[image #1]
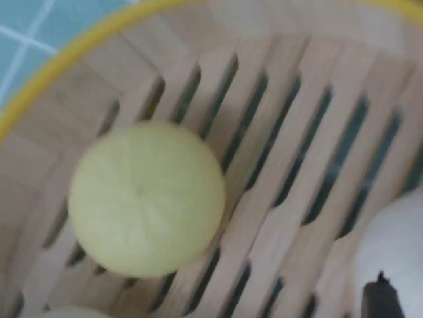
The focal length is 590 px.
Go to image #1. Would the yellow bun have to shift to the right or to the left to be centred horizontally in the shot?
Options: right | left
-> right
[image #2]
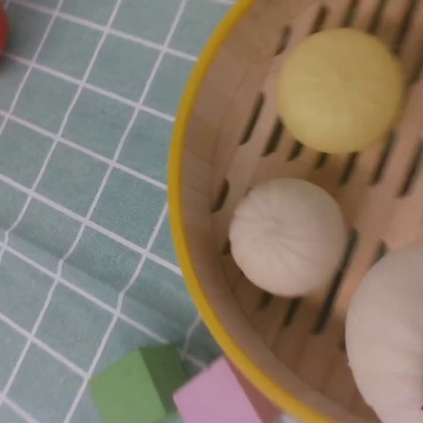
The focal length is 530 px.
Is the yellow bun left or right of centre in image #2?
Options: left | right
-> right
